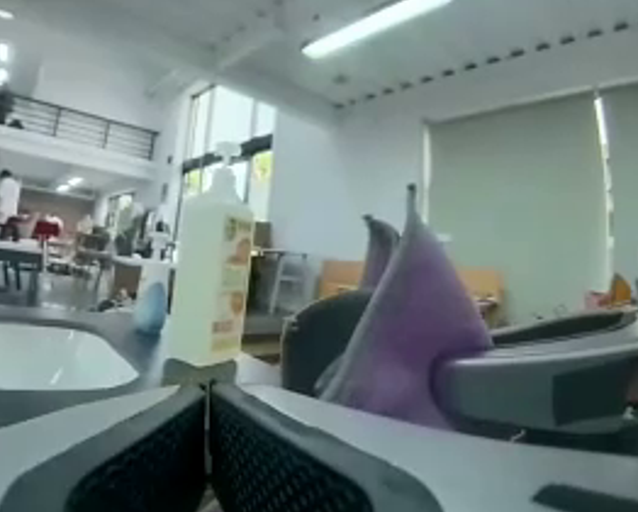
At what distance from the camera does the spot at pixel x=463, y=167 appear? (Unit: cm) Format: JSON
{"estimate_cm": 375.7}
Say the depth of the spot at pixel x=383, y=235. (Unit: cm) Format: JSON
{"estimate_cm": 19.1}
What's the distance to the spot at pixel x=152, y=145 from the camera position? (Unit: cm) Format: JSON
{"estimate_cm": 560.2}
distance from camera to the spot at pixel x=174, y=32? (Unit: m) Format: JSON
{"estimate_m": 2.850}
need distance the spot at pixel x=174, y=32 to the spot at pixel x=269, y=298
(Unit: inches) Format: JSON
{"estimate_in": 120.4}
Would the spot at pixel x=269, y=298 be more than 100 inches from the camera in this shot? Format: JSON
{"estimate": true}
